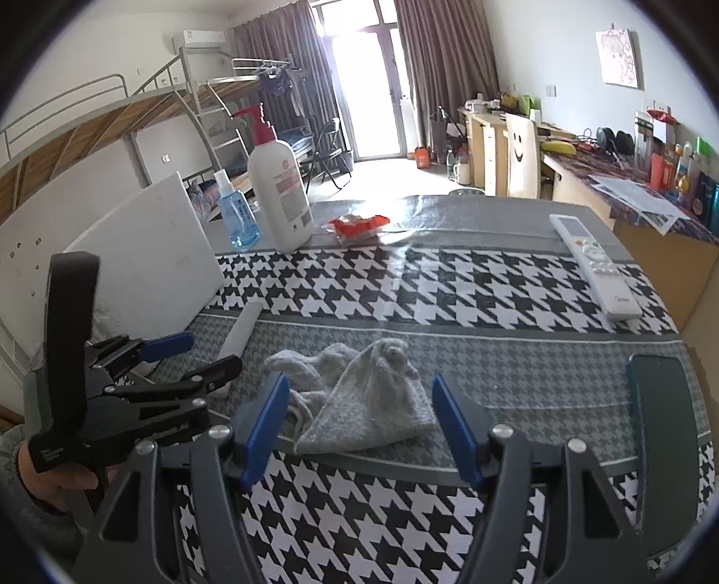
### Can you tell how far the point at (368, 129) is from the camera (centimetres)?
326.5 centimetres

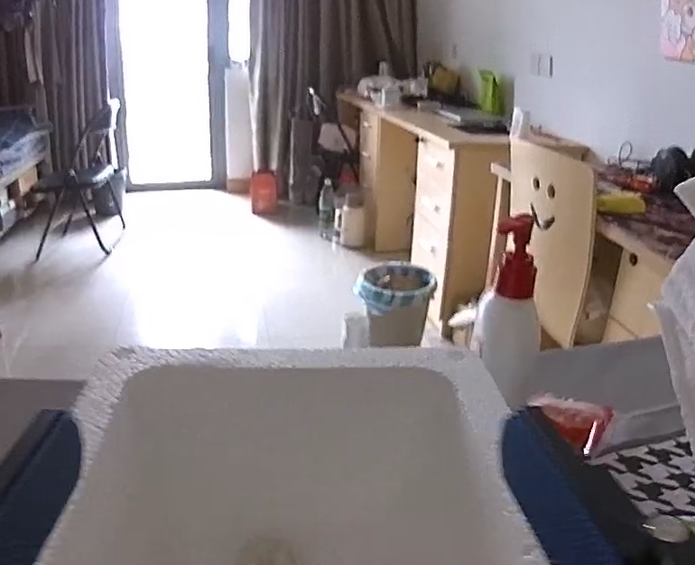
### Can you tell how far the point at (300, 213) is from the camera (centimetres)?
346.8 centimetres

